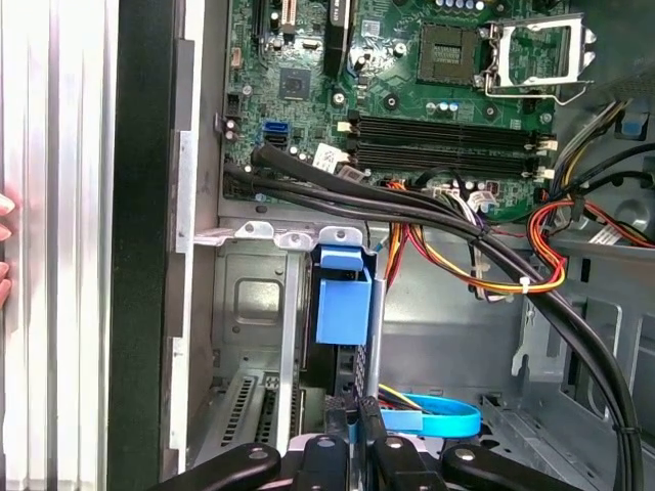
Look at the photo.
Can you tell how far the spot at pixel x=224, y=204 is from the camera?
1: 0.20 m
2: 0.30 m
2
How far do you reckon the open processor socket at x=532, y=51 is from the spot at pixel x=635, y=400?
1: 0.24 m
2: 0.12 m
1
Need depth of the metal drive cage at x=247, y=308 from the camera.
1: 3.20 m
2: 0.69 m
3: 1.48 m
4: 0.32 m
4
Measure how much further back the spot at pixel x=50, y=284 is relative to the spot at pixel x=547, y=456.
1: 0.03 m
2: 0.06 m
2
